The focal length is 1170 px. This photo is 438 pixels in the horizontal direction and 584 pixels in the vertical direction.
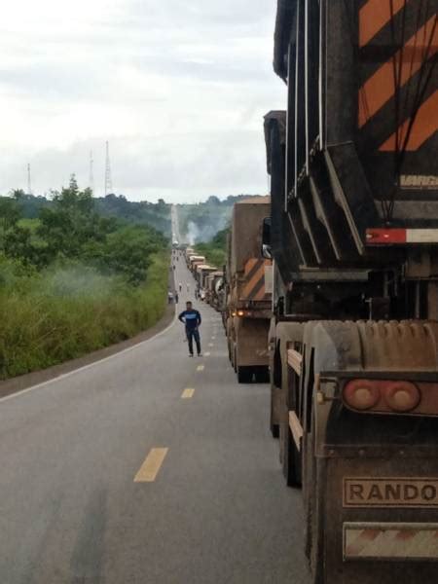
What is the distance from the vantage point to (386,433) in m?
5.30

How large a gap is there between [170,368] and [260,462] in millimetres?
16642

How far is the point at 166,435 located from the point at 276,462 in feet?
8.64

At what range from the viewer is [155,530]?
26.1 feet

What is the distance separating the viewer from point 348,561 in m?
5.27

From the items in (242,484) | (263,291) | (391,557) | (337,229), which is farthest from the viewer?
(263,291)

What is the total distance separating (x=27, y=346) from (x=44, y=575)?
76.1 ft

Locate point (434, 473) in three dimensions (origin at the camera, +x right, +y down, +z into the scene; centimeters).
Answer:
(98, 82, 528)

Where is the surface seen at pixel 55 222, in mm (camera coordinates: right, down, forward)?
(-10275, -4386, 73562)

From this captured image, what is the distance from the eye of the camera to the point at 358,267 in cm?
682

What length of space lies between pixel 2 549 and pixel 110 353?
1207 inches

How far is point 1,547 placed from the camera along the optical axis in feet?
24.6

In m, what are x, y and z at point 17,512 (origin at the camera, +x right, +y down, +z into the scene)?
(-1.51, 1.65, 8.71)

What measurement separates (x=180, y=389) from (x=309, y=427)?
1460cm

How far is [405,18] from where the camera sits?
5805mm

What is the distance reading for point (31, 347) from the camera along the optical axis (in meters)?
29.9

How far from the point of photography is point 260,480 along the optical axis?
10.1 meters

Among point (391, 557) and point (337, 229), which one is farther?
point (337, 229)

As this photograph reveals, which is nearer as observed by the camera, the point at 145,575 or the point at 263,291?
the point at 145,575

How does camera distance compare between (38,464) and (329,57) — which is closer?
(329,57)

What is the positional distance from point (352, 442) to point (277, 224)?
14.8ft

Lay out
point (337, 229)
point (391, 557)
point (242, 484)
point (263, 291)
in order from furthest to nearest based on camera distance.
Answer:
point (263, 291) → point (242, 484) → point (337, 229) → point (391, 557)

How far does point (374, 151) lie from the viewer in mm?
5812
